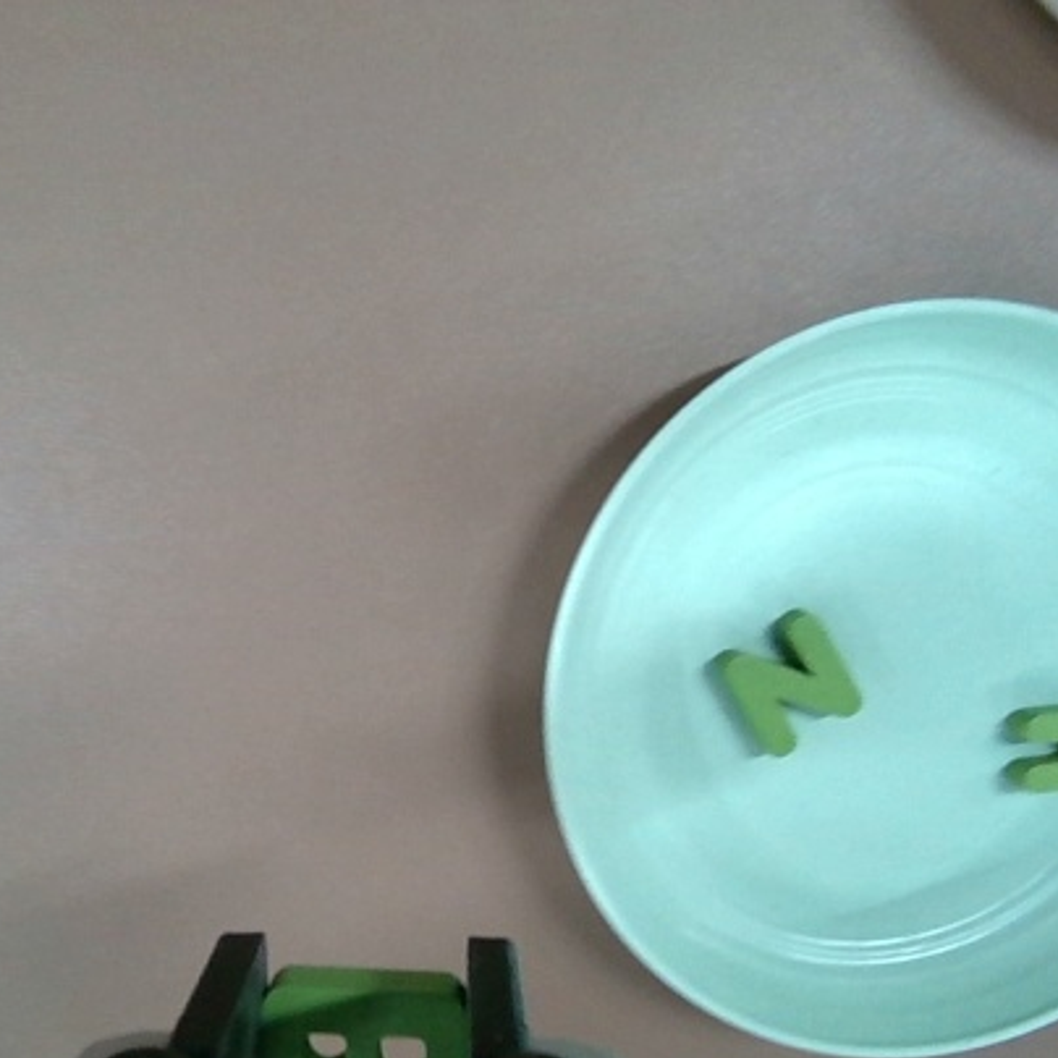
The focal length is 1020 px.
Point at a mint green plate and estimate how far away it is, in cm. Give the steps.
Position in the image: (1009, 509)
Edges: (900, 305), (900, 1056)
Span in the image = 1056 - 305 = 751 px
True span ≈ 19.7 cm
Distance from the camera = focal length · true span / span in the image = 1020 · 19.7 / 751 = 26.8 cm
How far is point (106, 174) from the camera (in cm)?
25.4
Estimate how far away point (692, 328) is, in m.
0.267
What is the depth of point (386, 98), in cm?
25.4
